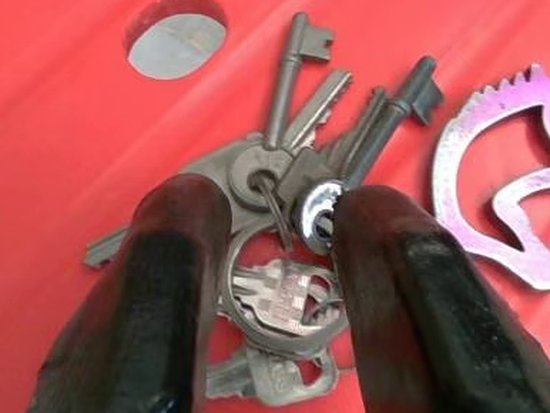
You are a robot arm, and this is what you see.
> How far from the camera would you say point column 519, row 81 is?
roughly 14.9 centimetres
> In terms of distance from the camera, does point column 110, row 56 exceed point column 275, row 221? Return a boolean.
true
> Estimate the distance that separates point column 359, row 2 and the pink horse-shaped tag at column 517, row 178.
roughly 6.5 centimetres
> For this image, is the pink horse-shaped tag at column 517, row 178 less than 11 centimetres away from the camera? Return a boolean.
false
